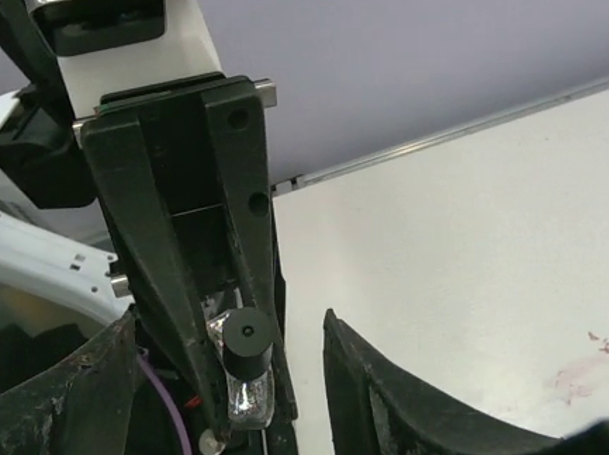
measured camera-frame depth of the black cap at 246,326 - 0.17 m.
